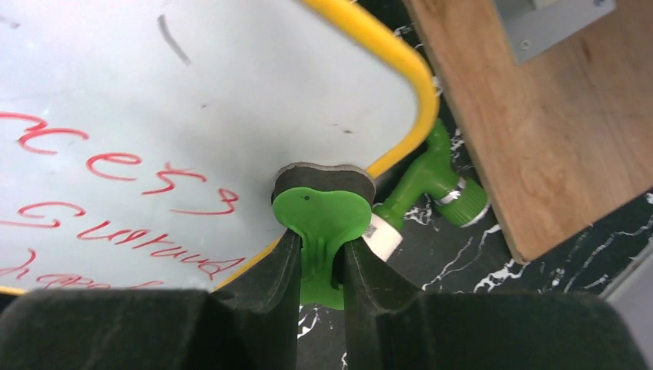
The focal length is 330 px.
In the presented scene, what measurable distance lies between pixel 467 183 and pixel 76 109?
25.2 centimetres

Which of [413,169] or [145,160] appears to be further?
[413,169]

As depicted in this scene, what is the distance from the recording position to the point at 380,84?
93mm

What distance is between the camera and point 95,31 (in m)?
0.080

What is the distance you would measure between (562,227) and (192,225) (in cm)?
32.3

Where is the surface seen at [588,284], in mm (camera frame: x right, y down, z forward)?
(270, 99, 341)

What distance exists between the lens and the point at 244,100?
0.098 meters

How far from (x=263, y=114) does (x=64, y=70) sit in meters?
0.054

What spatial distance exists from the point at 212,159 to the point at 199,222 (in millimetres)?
47

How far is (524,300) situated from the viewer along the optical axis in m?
0.034

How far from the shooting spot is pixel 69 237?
160mm

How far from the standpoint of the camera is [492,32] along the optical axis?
0.876 ft

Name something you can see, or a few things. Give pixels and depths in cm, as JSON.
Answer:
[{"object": "green eraser", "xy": [321, 213], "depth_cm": 12.2}]

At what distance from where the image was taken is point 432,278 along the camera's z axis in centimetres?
30.9

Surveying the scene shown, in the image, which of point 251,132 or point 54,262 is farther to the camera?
point 54,262

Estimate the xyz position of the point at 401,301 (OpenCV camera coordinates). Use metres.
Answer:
(0.016, 0.024, 0.070)

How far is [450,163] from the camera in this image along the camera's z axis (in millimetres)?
293

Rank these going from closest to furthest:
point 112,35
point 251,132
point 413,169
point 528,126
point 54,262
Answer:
point 112,35 → point 251,132 → point 54,262 → point 413,169 → point 528,126
